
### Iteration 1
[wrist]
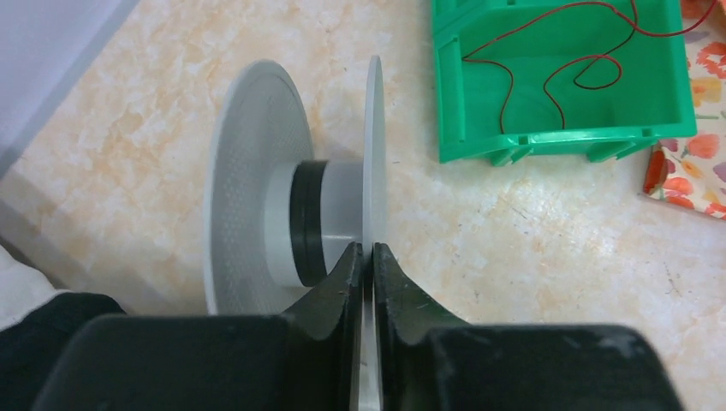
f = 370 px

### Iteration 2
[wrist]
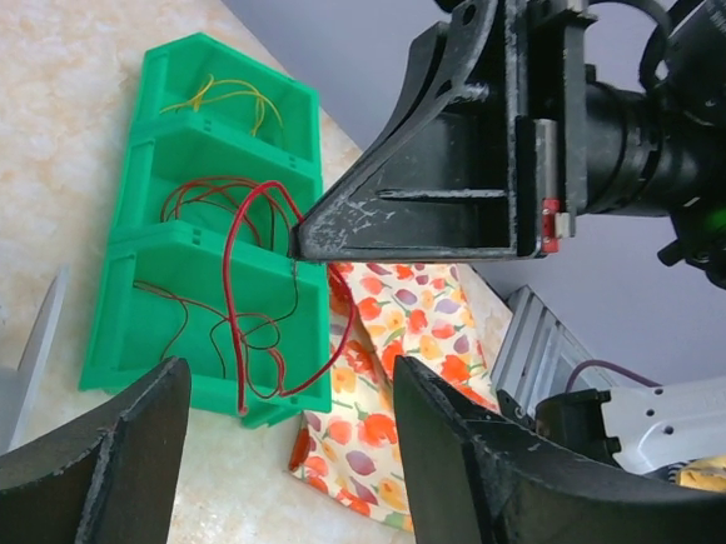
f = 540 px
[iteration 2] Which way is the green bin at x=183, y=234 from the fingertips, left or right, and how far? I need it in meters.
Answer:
left 0.082 m
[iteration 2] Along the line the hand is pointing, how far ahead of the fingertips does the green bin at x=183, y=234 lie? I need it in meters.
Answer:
0.224 m
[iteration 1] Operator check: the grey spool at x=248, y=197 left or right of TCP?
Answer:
left
